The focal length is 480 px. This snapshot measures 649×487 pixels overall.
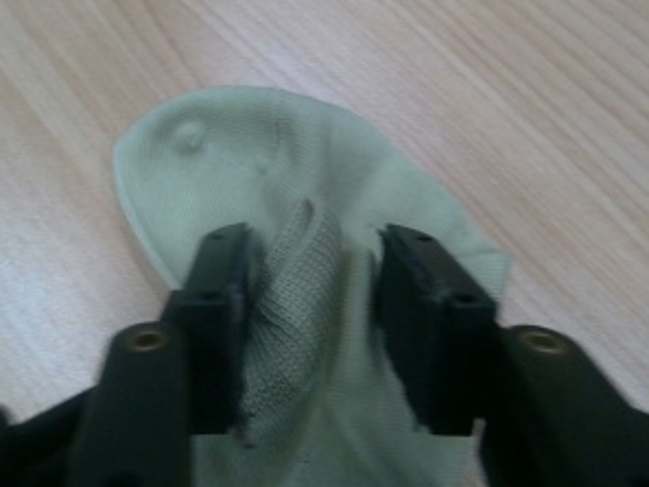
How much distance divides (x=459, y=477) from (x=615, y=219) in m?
0.08

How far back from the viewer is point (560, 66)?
143 millimetres

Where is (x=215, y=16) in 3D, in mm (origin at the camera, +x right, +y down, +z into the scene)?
(-31, -64, 131)

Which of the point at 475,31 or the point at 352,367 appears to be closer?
the point at 352,367

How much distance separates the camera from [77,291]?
10.5 centimetres

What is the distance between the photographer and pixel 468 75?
0.453 ft

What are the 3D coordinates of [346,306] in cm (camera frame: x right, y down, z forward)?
(0.4, 1.2, 9.3)

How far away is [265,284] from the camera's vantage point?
0.09 meters

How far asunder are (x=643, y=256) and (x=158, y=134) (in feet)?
0.41

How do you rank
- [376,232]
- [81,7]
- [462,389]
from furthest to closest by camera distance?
[81,7] > [376,232] > [462,389]

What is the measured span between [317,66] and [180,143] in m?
0.05

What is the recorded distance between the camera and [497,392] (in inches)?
2.65

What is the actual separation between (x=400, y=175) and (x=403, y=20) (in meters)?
0.06

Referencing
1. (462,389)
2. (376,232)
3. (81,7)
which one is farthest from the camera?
(81,7)

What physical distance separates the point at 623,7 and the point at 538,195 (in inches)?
2.78

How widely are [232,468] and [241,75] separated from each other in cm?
9.7

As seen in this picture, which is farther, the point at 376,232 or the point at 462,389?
the point at 376,232

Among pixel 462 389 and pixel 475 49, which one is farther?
pixel 475 49

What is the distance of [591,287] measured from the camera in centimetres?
12.5

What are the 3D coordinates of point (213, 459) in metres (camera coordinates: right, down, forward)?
(-0.020, 0.038, 0.082)

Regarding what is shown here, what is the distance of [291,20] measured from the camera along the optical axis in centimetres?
13.5

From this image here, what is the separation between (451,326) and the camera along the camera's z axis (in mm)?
69

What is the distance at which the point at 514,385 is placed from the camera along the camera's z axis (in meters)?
0.06
